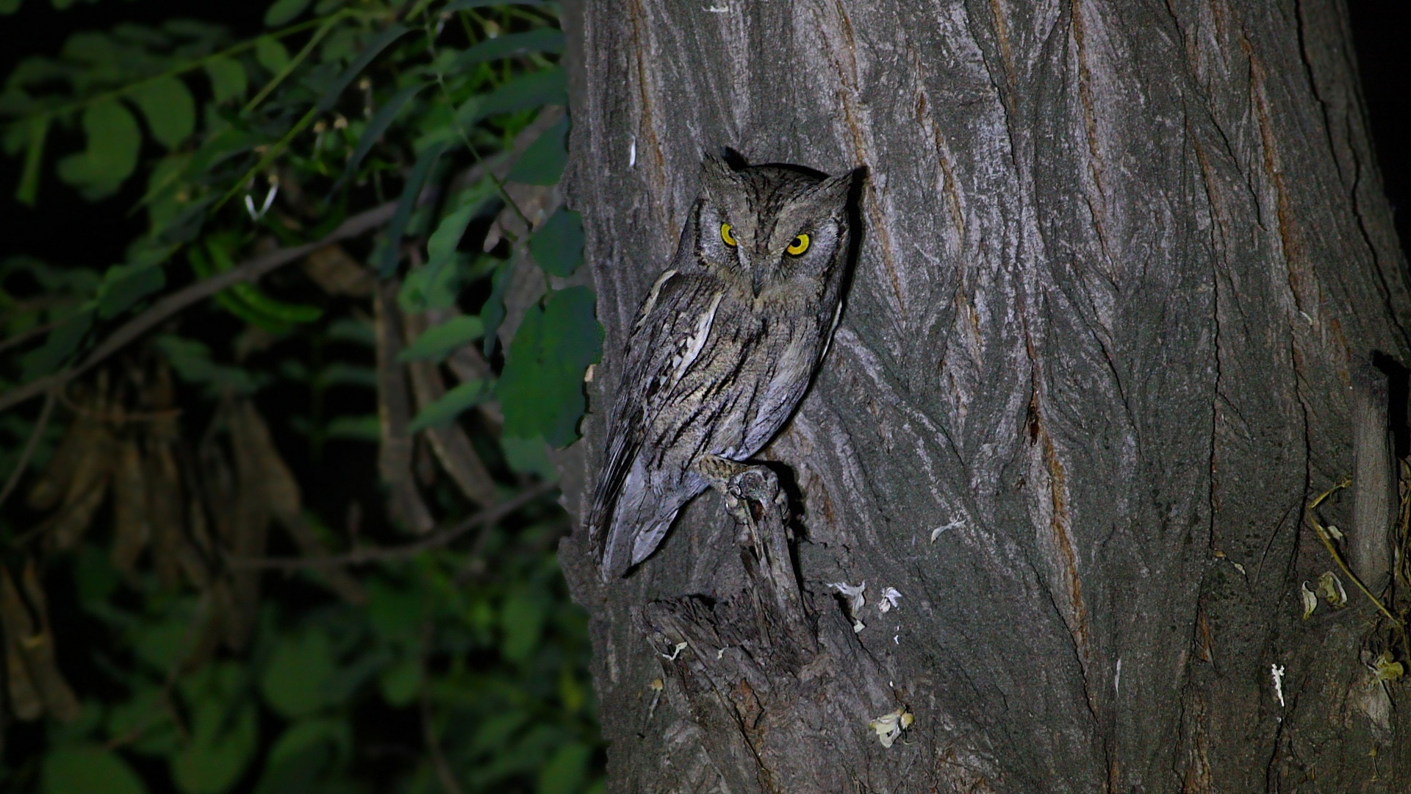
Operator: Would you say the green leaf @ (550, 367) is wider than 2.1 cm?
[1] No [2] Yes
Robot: [2] Yes
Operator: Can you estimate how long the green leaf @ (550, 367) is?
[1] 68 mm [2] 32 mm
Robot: [1] 68 mm
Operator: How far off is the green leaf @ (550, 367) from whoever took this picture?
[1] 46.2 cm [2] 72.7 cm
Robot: [1] 46.2 cm
